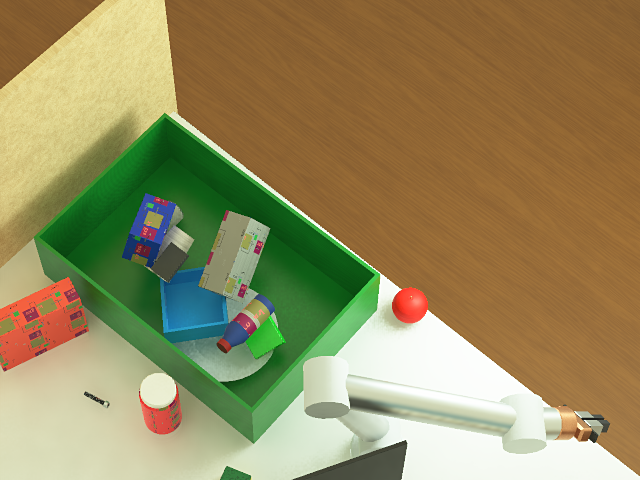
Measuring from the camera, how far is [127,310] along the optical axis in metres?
3.312

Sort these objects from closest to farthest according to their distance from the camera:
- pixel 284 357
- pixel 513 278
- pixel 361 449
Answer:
pixel 361 449
pixel 284 357
pixel 513 278

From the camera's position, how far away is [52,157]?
3.416m

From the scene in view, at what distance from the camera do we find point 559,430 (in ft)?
10.331

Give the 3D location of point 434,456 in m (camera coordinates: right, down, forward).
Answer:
(0.234, 0.443, 3.355)

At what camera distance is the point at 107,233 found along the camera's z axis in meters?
3.582

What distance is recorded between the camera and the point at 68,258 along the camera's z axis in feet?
11.655

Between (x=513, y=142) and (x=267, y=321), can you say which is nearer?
(x=267, y=321)

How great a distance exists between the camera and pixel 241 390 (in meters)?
3.414

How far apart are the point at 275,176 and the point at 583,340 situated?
3.022ft

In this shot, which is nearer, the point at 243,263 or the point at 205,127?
the point at 243,263

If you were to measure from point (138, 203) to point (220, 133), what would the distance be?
33.84 inches

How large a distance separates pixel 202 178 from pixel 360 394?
809 millimetres

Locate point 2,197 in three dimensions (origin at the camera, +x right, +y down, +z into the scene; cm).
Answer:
(-64.9, -8.7, 335.4)

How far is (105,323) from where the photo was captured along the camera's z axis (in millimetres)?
3483

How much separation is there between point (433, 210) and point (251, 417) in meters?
1.261

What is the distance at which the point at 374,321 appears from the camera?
3.495 metres

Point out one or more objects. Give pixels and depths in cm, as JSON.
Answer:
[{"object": "box", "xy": [234, 256], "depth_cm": 336.7}, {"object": "jar", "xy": [160, 403], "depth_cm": 323.7}]
